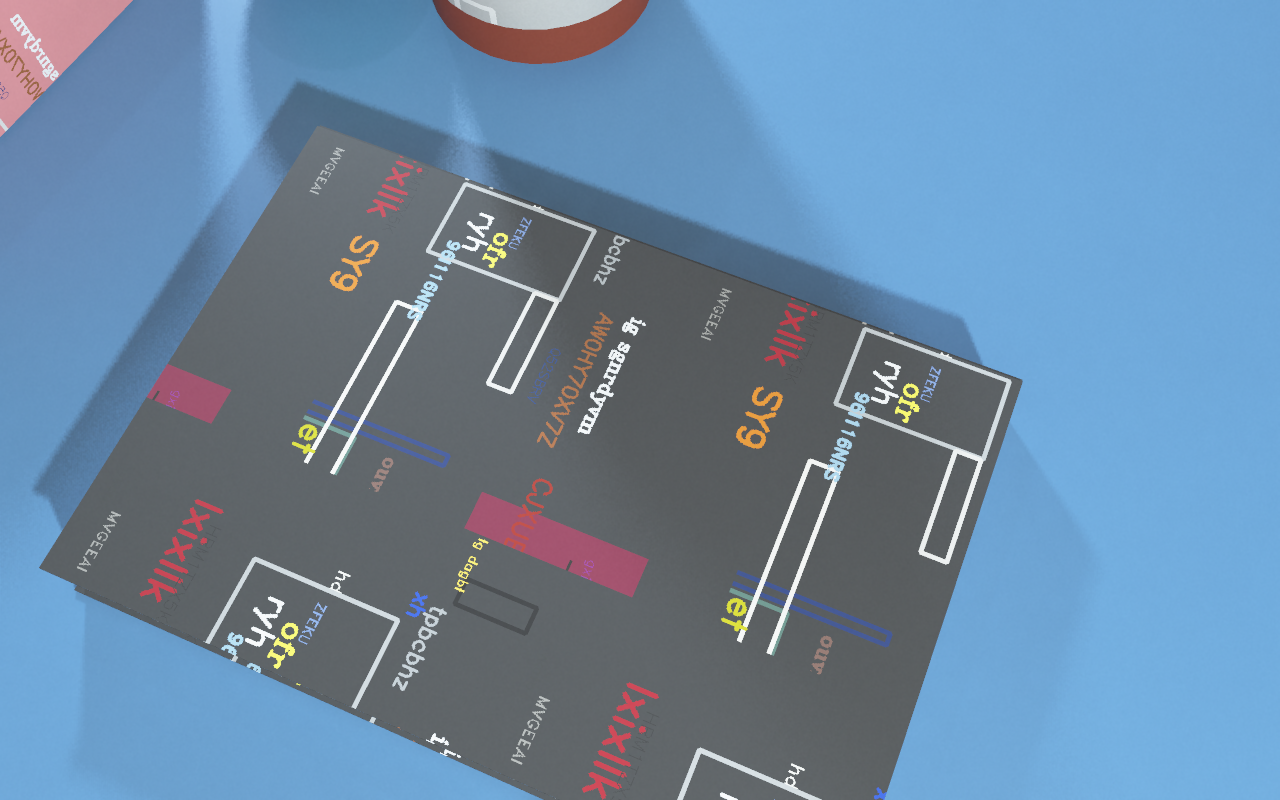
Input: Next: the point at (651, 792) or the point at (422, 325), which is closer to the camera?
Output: The point at (651, 792).
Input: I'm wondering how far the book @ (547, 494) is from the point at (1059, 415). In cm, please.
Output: About 13.3 cm.
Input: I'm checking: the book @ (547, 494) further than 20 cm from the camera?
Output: Yep.
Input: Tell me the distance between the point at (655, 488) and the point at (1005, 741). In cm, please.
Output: About 9.9 cm.
